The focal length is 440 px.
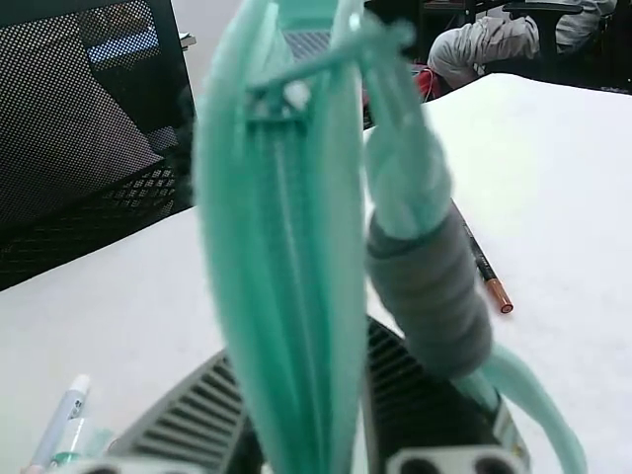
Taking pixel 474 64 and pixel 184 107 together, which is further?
pixel 474 64

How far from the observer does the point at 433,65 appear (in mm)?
1953

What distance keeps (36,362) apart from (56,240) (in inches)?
16.98

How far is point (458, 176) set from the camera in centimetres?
44.1

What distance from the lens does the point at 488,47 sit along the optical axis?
173.9 centimetres

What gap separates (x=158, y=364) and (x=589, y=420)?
0.826 ft

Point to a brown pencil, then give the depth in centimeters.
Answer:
(485, 268), 32.3 centimeters

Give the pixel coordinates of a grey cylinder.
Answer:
(431,285)

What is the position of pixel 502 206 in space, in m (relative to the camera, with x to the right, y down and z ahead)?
(0.160, -0.026, 0.386)

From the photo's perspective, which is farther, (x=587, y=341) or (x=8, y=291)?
(x=8, y=291)

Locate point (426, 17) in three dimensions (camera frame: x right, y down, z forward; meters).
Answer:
(0.530, -1.069, 2.180)

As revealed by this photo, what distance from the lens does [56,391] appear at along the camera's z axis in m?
0.288

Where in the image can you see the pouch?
(281, 248)

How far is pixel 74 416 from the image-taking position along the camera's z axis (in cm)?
26.5

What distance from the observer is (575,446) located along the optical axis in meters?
0.218

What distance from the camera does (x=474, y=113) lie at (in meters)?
0.574

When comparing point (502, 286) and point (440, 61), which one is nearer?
point (502, 286)

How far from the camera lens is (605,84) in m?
1.592

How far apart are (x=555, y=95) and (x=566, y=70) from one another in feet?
4.203
